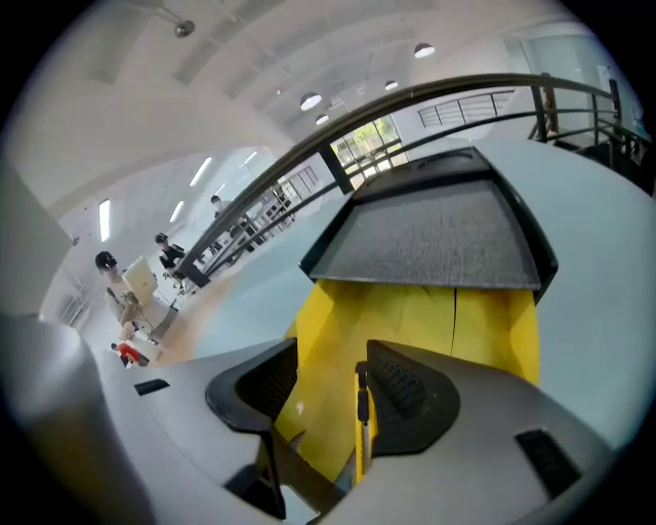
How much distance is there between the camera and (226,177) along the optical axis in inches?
172.34

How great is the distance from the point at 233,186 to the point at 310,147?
18.709 ft

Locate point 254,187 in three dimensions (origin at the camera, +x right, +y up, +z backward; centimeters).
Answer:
(-40.3, 41.8, -74.0)

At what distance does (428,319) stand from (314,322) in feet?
0.448

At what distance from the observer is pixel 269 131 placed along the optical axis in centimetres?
393.1

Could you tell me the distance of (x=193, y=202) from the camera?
428.2 cm

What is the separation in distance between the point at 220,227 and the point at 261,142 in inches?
175.00

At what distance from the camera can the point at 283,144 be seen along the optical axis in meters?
4.871

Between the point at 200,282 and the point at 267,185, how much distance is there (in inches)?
46.94

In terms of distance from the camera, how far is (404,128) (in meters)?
5.035

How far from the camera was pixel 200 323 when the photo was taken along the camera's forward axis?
1.811 feet

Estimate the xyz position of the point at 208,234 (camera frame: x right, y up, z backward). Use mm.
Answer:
(-892, 225, -968)

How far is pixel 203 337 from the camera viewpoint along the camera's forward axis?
0.432m

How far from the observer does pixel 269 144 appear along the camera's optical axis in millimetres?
3977
